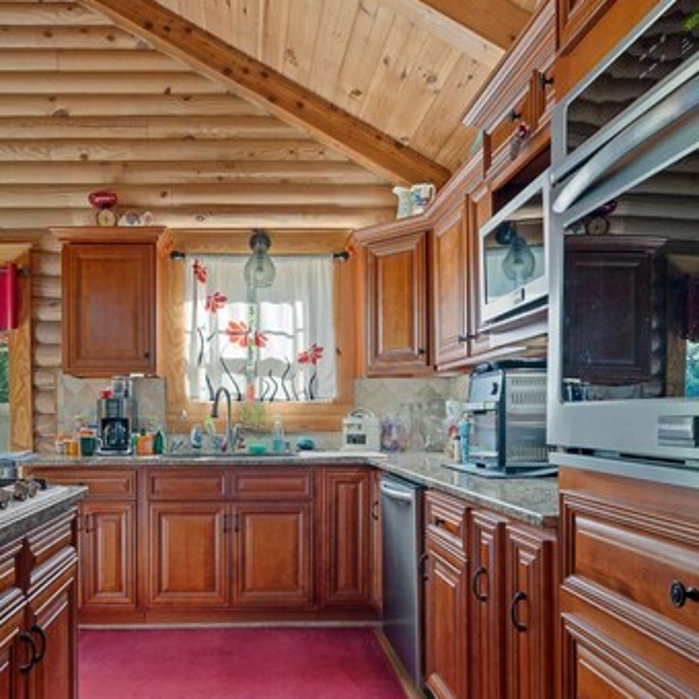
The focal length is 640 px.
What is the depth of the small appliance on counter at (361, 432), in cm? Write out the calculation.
Edge pixels: (361, 409), (361, 451)
Real span ≈ 26.0 cm
Span in pixels = 451 - 409 = 42 px
Depth = focal length × real span / span in pixels = 640 × 26.0 / 42 = 396.2 cm
